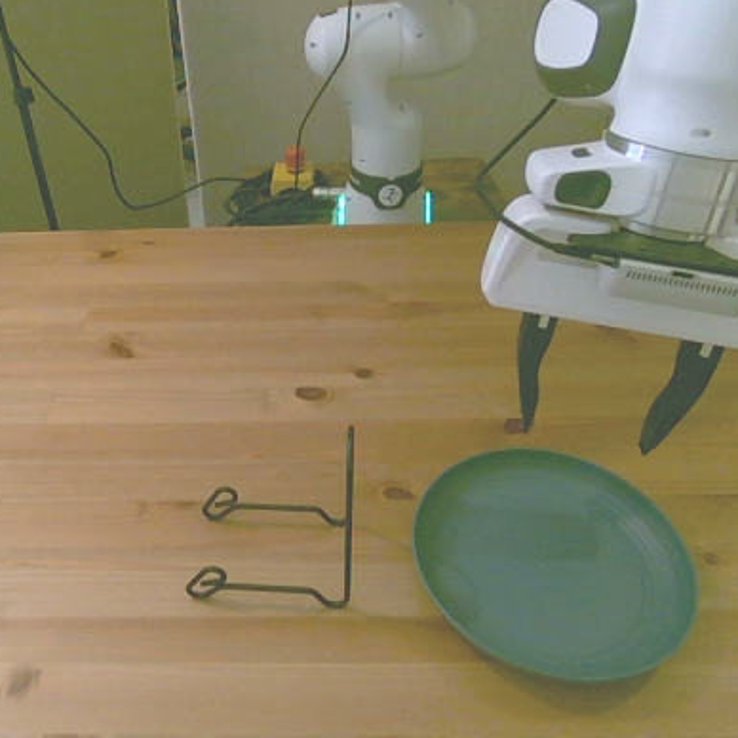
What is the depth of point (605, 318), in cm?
49.2
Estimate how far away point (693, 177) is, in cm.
42.4
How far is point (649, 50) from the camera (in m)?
0.428
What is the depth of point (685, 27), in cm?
40.7
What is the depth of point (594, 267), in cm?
48.1
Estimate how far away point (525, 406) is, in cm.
53.5
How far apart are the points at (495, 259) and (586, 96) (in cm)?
12.1
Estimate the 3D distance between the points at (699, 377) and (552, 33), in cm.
25.3
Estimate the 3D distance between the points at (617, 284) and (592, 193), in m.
0.071
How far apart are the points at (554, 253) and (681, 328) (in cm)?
9.6
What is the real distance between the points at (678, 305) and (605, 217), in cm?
8.0
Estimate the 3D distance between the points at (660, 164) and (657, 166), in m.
0.002
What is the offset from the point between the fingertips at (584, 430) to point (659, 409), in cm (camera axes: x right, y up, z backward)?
4.1, 2.0, 2.7
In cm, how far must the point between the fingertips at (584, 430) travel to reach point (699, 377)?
8.6
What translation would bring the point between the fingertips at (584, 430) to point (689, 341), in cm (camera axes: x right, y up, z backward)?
4.8, 7.0, 5.2
